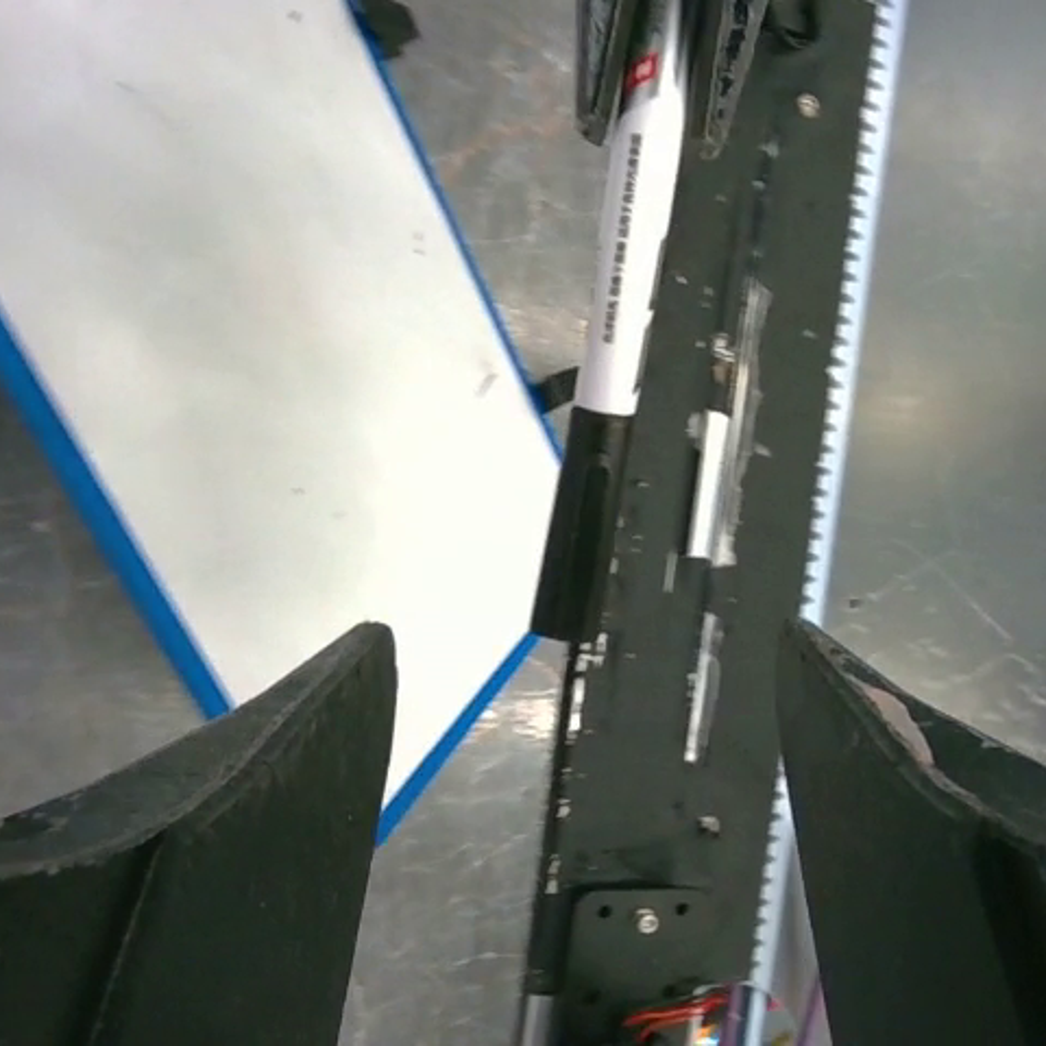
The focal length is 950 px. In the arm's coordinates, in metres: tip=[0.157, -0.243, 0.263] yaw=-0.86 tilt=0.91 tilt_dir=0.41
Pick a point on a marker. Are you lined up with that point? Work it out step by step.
Marker: pixel (652, 110)
Spot straight below the gripper: (565, 637)
Gap right in the picture ≈ 0.006 m
Gap up in the picture ≈ 0.078 m
Picture right, in the arm's axes = (cos(yaw), sin(yaw)) = (cos(-0.86), sin(-0.86)) = (0.652, -0.758)
Picture up, in the arm's axes = (-sin(yaw), cos(yaw)) = (0.758, 0.652)
Move = gap right · picture right + gap up · picture up = 0.006 · (0.652, -0.758) + 0.078 · (0.758, 0.652) = (0.063, 0.046) m
New position = tip + move = (0.157, -0.243) + (0.063, 0.046) = (0.220, -0.197) m
Length of the move = √(0.063² + 0.046²) = 0.078 m
Lined up (within 0.02 m)? 0.078 ≥ 0.02, so no
